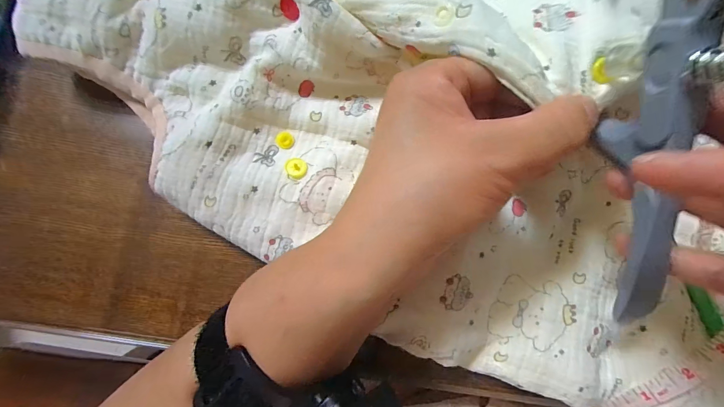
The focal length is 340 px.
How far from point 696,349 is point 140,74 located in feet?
1.179

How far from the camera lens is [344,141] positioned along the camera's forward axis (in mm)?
206

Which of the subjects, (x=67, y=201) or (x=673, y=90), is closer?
(x=673, y=90)

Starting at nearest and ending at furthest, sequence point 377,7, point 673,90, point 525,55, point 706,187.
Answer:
1. point 706,187
2. point 673,90
3. point 525,55
4. point 377,7

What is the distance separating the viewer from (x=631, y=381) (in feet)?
0.625

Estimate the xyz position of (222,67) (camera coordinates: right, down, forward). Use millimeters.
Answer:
(-84, -82, 204)

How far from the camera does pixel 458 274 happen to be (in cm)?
18.0

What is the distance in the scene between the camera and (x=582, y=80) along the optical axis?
146 mm

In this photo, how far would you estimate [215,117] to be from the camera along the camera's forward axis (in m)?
0.193

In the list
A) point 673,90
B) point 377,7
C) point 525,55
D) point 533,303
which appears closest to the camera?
point 673,90

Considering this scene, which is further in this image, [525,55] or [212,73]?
[212,73]

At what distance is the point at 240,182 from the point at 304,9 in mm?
99

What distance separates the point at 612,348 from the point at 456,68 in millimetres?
184

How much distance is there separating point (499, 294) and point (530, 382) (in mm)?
50

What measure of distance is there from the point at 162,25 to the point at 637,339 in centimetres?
32.3

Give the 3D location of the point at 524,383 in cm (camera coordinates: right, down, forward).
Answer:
(9.0, 10.1, 18.9)

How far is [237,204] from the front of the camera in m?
0.194

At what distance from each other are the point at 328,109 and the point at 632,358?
0.743ft

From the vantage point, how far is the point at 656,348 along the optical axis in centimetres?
19.1

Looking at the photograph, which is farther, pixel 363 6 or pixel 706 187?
pixel 363 6

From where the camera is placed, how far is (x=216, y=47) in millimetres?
198

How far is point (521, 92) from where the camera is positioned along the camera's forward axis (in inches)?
5.79

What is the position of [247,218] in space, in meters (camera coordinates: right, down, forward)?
(-0.066, 0.009, 0.195)
